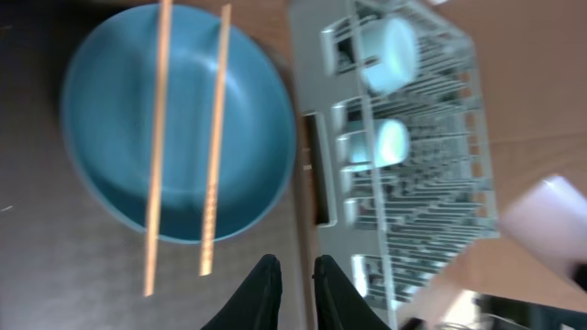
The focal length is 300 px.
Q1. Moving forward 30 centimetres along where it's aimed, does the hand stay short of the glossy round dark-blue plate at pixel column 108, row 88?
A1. no

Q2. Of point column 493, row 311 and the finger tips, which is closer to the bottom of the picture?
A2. point column 493, row 311

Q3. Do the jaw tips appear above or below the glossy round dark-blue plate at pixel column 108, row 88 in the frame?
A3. below

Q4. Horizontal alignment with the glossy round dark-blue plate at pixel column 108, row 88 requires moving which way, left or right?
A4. left

